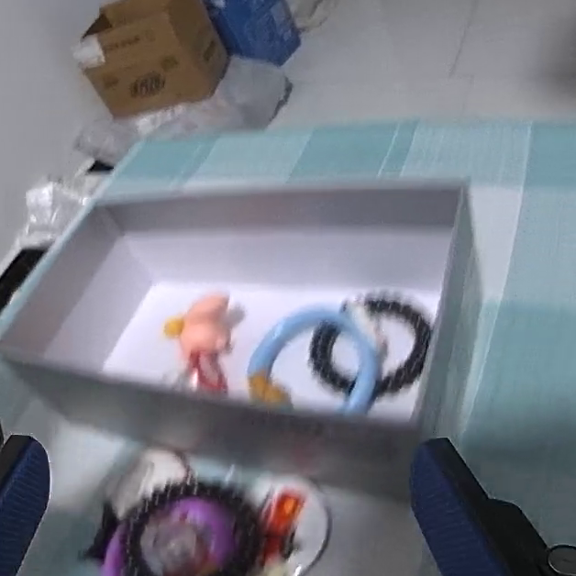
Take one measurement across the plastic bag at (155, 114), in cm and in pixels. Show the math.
True size ≈ 48.8 cm
Edge pixels: (80, 133), (288, 82)
Size in pixels = √((288 - 80)² + (133 - 82)²) = 214 px
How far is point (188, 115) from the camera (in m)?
1.11
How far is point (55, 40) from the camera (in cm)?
113.3
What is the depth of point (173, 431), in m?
0.21
